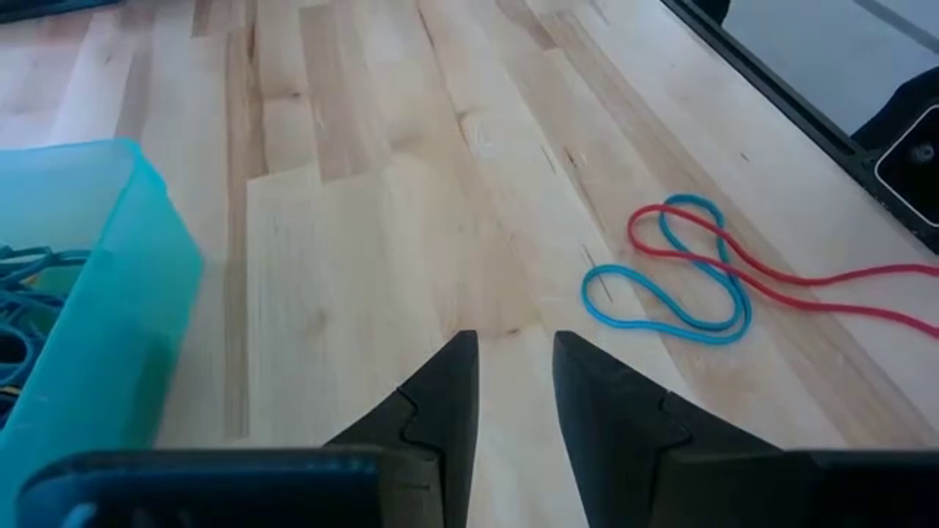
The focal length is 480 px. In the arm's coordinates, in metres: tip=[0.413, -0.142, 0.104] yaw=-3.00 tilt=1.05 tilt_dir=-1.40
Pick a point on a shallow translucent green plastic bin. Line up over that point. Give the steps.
Shallow translucent green plastic bin: pixel (82, 191)
Spot straight below the gripper: (512, 473)
Offset right in the image ~ -0.192 m
Offset up in the image ~ 0.111 m
Image right, in the arm's axes = (cos(yaw), sin(yaw)) = (cos(-3.00), sin(-3.00)) = (-0.990, -0.141)
Image up, in the arm's axes = (-sin(yaw), cos(yaw)) = (0.141, -0.990)
Move = offset right * image right + offset up * image up = -0.192 * (-0.990, -0.141) + 0.111 * (0.141, -0.990) = (0.206, -0.083) m
Target = tip + move = (0.413, -0.142) + (0.206, -0.083) = (0.619, -0.225) m
Distance to move = sqrt(0.206**2 + (-0.083)**2) = 0.222 m
Lined up before the move (within 0.02 m)? 0.222 >= 0.02, so no
